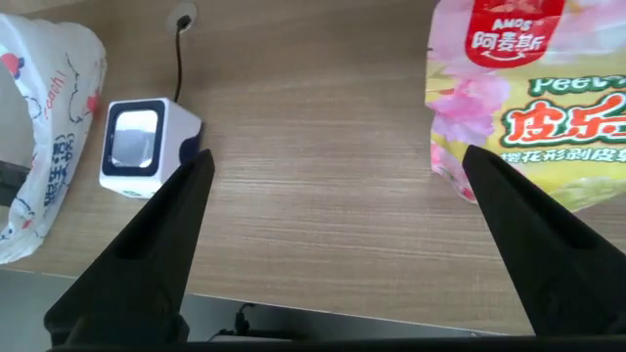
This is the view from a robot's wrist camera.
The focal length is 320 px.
### What's the z-distance of point (98,98) from the camera (centimeters)? Tell me briefly.
About 50.2 centimetres.

### Depth reading at point (33,48) (centimeters)? Tell me briefly.
About 42.1 centimetres.

### From point (98,98), how far is point (33,48) (centimeters)? Tell me briefly.
I get 9.9 centimetres.

### Say which is more distant from the camera: point (47,242) or point (364,171). Tell me briefly.
Probably point (47,242).

### Which has the lower depth value, point (335,128) or point (111,70)? Tell me briefly.
That's point (335,128).

### Tell me the distance between the camera and point (201,129). Report lengths in centimeters. Tell me briefly.
I'd estimate 42.1 centimetres.

